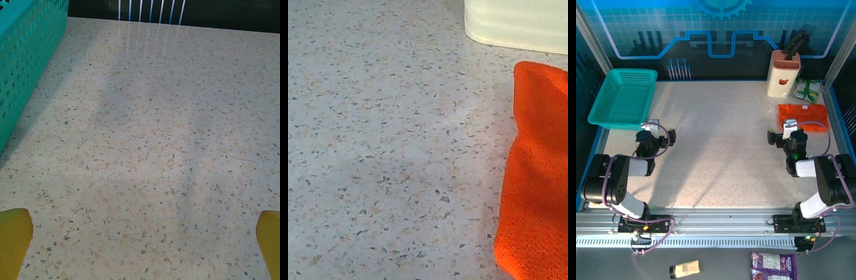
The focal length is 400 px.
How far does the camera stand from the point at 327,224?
0.676 ft

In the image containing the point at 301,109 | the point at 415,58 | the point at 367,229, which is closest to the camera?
the point at 367,229

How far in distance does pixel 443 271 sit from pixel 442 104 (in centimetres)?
12.3

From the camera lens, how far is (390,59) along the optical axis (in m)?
0.313

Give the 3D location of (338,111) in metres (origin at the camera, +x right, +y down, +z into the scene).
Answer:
(-0.057, -0.018, 0.270)

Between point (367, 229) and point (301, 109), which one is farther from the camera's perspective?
point (301, 109)

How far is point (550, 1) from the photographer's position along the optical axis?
0.920ft

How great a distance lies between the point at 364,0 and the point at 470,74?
14.8cm

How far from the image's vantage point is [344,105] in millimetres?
274

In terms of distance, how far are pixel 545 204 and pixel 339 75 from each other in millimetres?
186

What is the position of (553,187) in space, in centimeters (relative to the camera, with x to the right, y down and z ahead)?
(5.8, 2.2, 18.1)

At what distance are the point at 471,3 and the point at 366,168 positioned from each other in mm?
159

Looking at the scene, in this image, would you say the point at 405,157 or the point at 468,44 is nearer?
the point at 405,157

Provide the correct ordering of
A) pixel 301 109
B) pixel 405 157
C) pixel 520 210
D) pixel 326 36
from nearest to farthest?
pixel 520 210, pixel 405 157, pixel 301 109, pixel 326 36

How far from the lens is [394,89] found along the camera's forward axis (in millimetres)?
286

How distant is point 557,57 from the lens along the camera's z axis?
30.9 centimetres

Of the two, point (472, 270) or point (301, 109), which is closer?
point (472, 270)

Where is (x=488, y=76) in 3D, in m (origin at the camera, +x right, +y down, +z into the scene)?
(0.045, -0.047, 0.296)

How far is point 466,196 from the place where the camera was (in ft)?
0.705

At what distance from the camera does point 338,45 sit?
329 millimetres

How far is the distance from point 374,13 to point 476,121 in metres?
0.165

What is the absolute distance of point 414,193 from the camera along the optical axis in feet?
0.716
